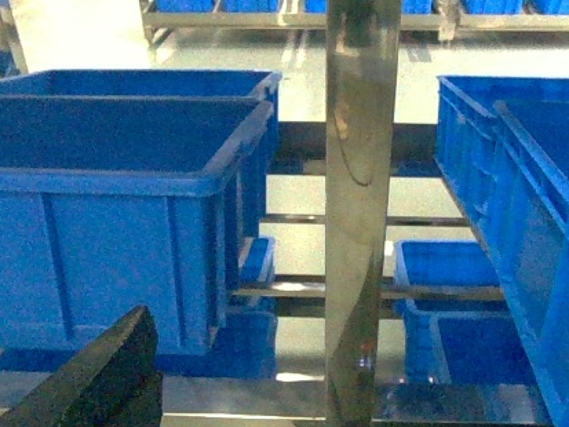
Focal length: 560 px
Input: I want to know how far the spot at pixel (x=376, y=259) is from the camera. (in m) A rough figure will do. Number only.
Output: 0.35
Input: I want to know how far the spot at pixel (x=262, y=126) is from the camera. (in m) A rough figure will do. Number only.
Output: 0.62
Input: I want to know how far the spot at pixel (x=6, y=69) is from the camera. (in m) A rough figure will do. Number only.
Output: 1.12
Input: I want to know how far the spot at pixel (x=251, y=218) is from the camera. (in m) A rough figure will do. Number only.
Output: 0.70
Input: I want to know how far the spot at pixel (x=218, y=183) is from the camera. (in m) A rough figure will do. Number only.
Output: 0.44
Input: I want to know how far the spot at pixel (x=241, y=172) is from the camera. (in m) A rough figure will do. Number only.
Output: 0.61
